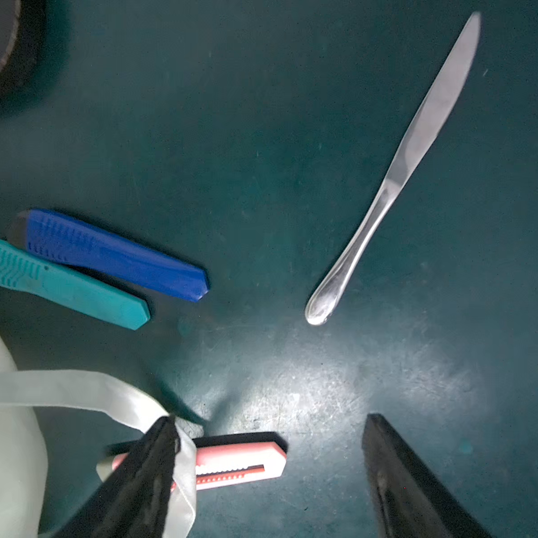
How far must the end effector move forward until its tips are level with the pink art knife at column 234, row 461, in centimeters? A rough figure will do. Digits only. 9
How far must the end effector move forward until its tips are level with the steel table knife at column 398, row 167, in centimeters? A rough figure will do. Digits only. 13
distance left right from fingers to the pink art knife at column 234, row 461, in centimeters? A rough figure will do. 2 to the left
